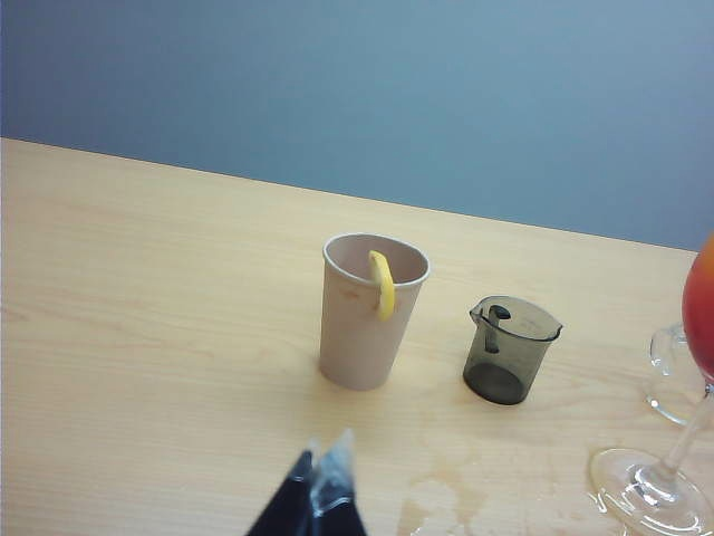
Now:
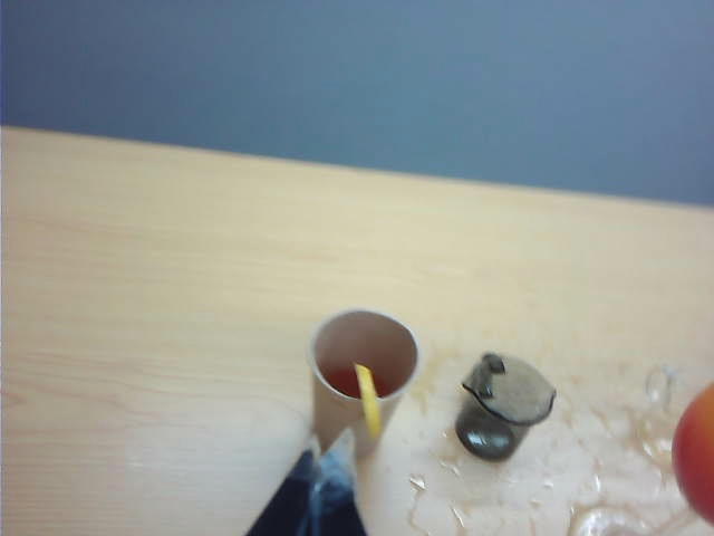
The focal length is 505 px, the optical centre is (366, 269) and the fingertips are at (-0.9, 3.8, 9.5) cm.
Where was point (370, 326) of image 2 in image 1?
[381, 245]
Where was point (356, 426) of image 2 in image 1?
[368, 333]
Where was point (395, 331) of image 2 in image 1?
[404, 248]
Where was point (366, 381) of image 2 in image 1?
[383, 265]
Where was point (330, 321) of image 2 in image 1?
[344, 237]
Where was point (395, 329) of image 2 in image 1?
[404, 248]
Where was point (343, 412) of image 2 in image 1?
[356, 306]
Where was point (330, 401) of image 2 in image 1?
[344, 295]
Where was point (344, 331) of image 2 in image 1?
[356, 246]
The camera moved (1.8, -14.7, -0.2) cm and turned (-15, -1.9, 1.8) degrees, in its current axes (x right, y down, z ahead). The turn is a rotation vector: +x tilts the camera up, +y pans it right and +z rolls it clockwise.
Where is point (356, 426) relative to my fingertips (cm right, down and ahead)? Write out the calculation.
Match in image 1: (368, 333)
Lens distortion: small
Corrected for the turn = (368, 333) rotated by (15, 1.9, -1.8) degrees = (385, 200)
Shift in y = 200 - 426 = -226 px
Pixels from centre = 200 - 269 = -69 px
Depth = (focal length × move down - pixels from centre × move ahead) / shift = (505 × (-14.7) - (-69) × (-0.2)) / (-226) = (-7423.5 - 13.8) / (-226) = -7437.3 / (-226) = 32.9 cm
Right of the camera = (x - centre x) × depth / focal length = (356 - 366) × 32.9 / 505 = -0.7 cm
Down from the camera = (y - centre y) × depth / focal length = (426 - 269) × 32.9 / 505 = 10.2 cm
Offset = (right, down, depth) - fingertips = (-0.7, 10.2, 32.9) - (-0.9, 3.8, 9.5) = (0.2, 6.4, 23.4) cm
Would the fingertips close on that exact spot? no
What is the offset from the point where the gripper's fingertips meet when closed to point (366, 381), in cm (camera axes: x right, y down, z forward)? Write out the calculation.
Match in image 1: (383, 265)
Lens distortion: small
Corrected for the turn = (383, 265) rotated by (15, 1.9, -1.8) degrees = (399, 128)
Shift in y = 128 - 381 = -253 px
Pixels from centre = 128 - 269 = -141 px
Depth = (focal length × move down - pixels from centre × move ahead) / shift = (505 × (-14.7) - (-141) × (-0.2)) / (-253) = (-7423.5 - 28.2) / (-253) = -7451.7 / (-253) = 29.5 cm
Right of the camera = (x - centre x) × depth / focal length = (366 - 366) × 29.5 / 505 = 0.0 cm
Down from the camera = (y - centre y) × depth / focal length = (381 - 269) × 29.5 / 505 = 6.5 cm
Offset = (right, down, depth) - fingertips = (0.0, 6.5, 29.5) - (-0.9, 3.8, 9.5) = (0.9, 2.7, 20.0) cm
Would the fingertips close on that exact spot? no
